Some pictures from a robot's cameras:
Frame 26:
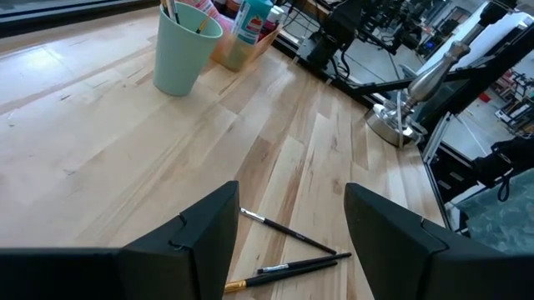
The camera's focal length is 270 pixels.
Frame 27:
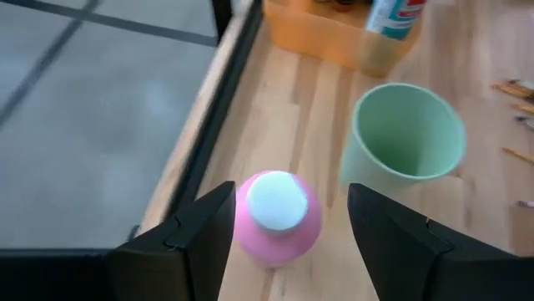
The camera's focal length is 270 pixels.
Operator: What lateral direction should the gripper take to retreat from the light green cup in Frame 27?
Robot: left
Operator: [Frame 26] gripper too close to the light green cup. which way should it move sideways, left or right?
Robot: right
